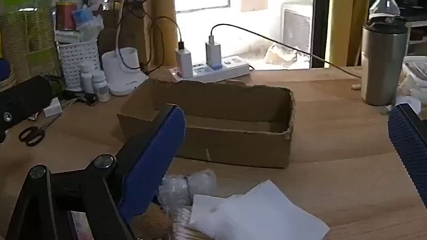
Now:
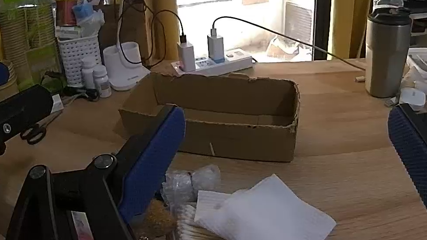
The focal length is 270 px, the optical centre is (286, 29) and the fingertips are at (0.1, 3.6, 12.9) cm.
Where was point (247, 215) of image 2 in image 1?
[242, 219]
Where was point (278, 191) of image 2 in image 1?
[272, 196]
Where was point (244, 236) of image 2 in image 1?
out of view
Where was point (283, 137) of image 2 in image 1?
[278, 143]
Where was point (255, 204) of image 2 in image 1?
[250, 208]
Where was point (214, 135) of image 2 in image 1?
[210, 141]
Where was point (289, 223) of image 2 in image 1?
[283, 227]
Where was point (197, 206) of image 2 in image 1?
[193, 209]
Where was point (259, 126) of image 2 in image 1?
[255, 133]
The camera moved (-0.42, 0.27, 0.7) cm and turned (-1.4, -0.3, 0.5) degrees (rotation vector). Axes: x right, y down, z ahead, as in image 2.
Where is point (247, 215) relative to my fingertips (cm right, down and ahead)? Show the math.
Match in image 1: (242, 219)
Lens distortion: too large to triangulate
Depth by eye ≈ 21.0 cm
Right of the camera ≈ -3.7 cm
Down from the camera ≈ 17.7 cm
From the fingertips = (right, down, depth) − fingertips = (-3.7, 17.7, 21.0) − (0.1, 3.6, 12.9) = (-3.8, 14.1, 8.1) cm
Between the fingers? no
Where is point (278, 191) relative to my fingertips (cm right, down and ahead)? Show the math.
Match in image 1: (272, 196)
Lens distortion: too large to triangulate
Depth by eye ≈ 25.7 cm
Right of the camera ≈ -0.9 cm
Down from the camera ≈ 17.7 cm
From the fingertips = (right, down, depth) − fingertips = (-0.9, 17.7, 25.7) − (0.1, 3.6, 12.9) = (-1.0, 14.1, 12.8) cm
Between the fingers? no
